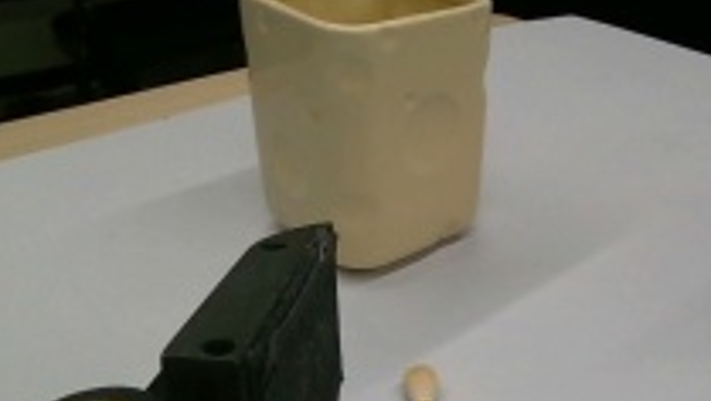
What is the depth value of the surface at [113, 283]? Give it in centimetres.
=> It's roughly 33.1 cm from the lens.
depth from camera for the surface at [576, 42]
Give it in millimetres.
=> Roughly 615 mm from the viewpoint.
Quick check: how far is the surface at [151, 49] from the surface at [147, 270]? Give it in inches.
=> approx 39.1 in
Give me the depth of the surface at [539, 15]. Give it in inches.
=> It's about 59.8 in away.
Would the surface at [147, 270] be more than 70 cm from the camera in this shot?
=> Nope.
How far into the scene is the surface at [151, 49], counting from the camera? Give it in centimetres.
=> Depth: 126.9 cm.
